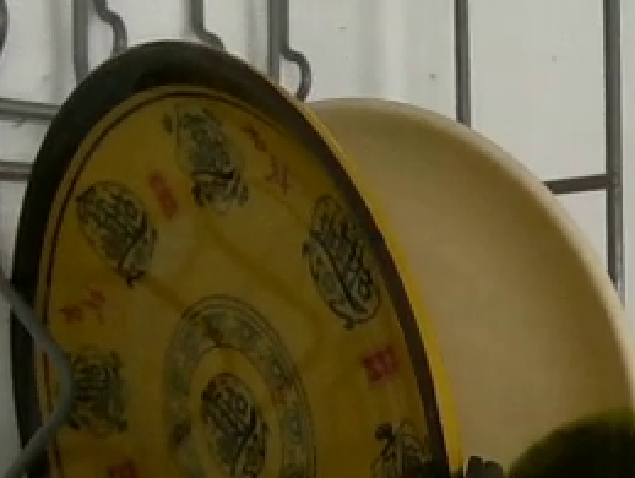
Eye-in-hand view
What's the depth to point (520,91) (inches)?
14.6
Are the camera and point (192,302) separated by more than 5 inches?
Yes
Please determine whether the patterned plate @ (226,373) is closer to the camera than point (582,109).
Yes
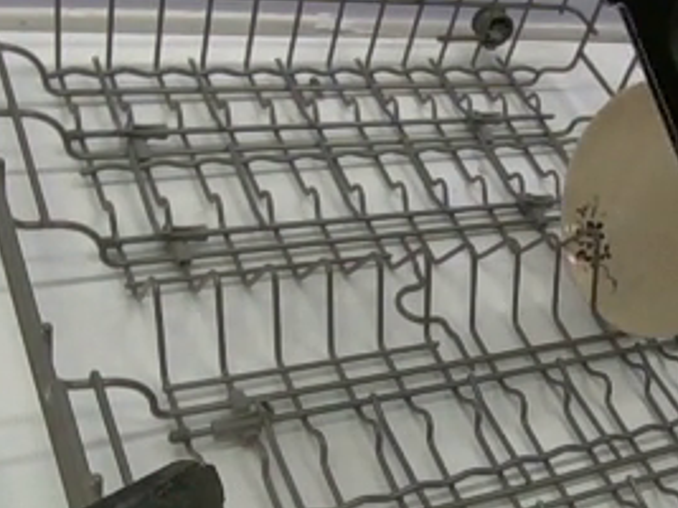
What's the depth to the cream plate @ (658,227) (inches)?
22.2
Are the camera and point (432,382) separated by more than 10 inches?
Yes
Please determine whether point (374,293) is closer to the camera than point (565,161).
Yes
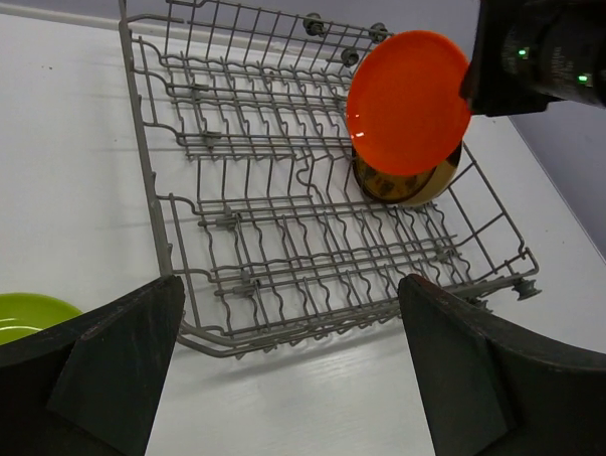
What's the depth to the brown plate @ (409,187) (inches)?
19.8
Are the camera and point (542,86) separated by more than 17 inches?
No
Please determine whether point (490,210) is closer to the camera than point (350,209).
No
